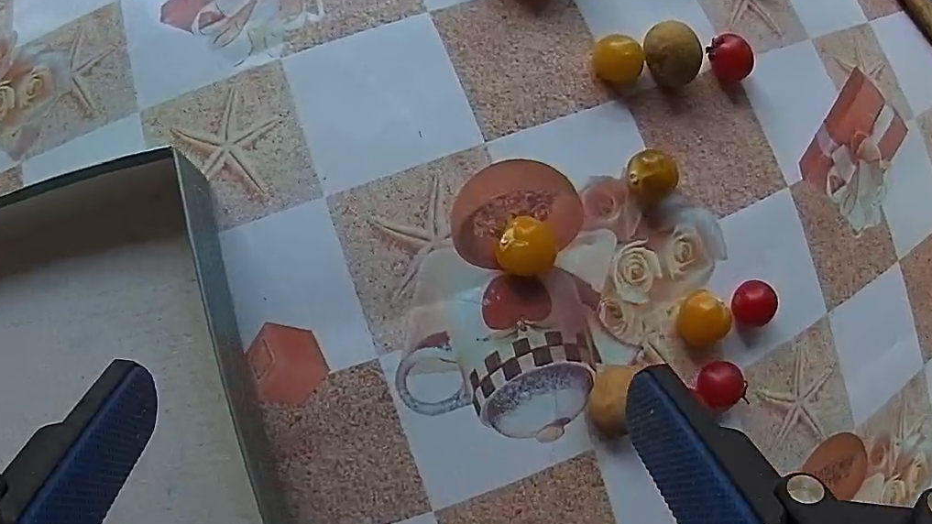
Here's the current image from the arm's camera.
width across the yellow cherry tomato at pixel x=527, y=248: 22 mm
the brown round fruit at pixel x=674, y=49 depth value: 207 mm
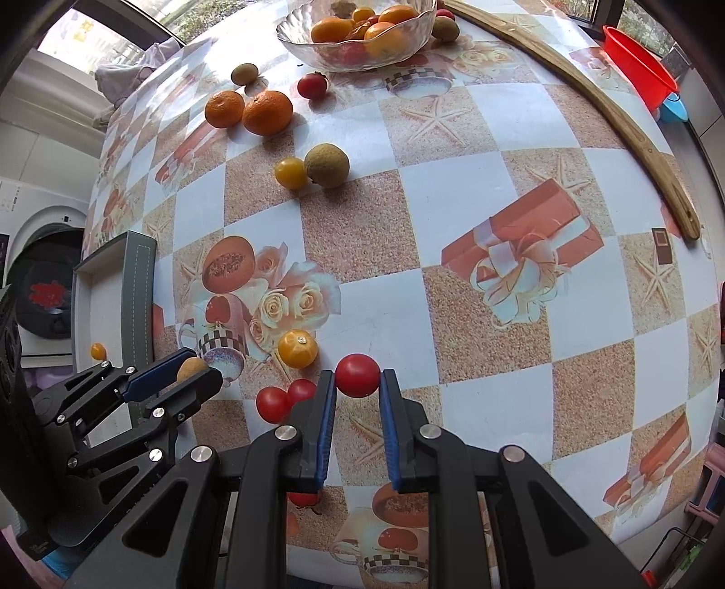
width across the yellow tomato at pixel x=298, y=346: 22 mm
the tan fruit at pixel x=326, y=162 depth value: 142 mm
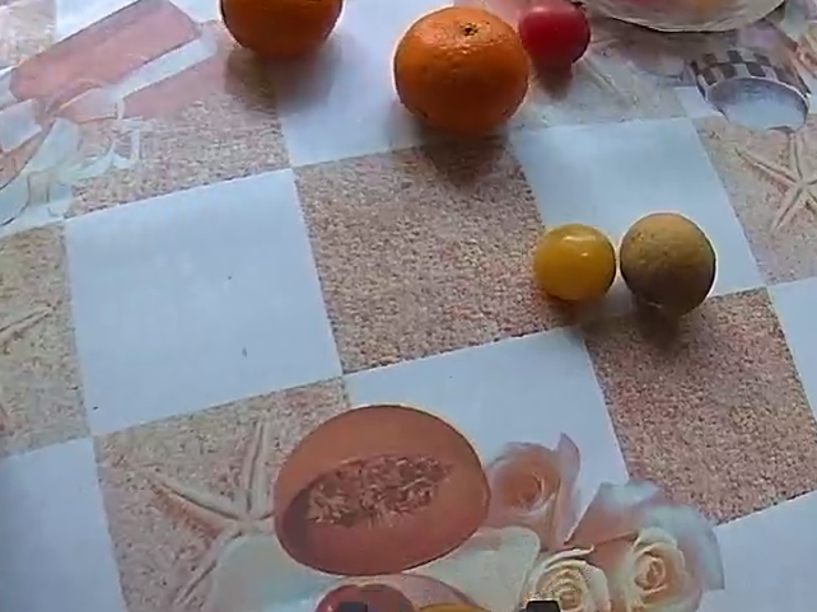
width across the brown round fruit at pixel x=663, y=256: 27 mm
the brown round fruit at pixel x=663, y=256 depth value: 198 mm
